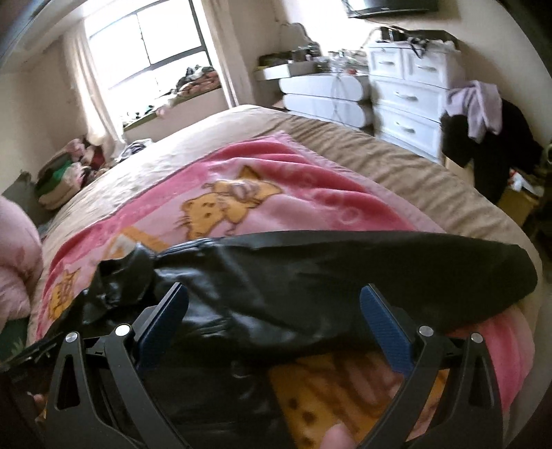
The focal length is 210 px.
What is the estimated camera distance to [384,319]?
0.08 metres

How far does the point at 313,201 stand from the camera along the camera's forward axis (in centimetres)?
34.7

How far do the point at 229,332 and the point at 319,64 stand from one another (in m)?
2.20

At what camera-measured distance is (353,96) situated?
3.680ft

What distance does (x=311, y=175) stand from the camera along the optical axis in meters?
0.38

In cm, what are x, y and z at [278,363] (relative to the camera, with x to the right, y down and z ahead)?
(0.4, 13.1, 17.4)

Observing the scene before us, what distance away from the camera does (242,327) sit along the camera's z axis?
0.19 meters

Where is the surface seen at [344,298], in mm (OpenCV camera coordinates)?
(68, 69, 190)

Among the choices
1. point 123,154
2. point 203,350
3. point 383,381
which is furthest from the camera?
point 123,154

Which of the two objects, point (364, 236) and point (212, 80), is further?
point (212, 80)

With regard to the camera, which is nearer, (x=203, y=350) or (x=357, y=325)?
(x=357, y=325)

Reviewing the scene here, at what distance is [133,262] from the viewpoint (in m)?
0.31

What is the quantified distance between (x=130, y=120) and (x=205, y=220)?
2.79 meters

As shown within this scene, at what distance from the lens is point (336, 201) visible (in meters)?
0.33

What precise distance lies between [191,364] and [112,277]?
0.923ft

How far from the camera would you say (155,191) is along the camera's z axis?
57.2 centimetres

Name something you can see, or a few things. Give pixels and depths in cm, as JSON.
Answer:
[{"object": "tan bedspread", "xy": [431, 173], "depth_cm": 34.2}, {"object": "blanket", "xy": [276, 193], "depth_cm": 38.1}]

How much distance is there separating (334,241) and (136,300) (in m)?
0.30
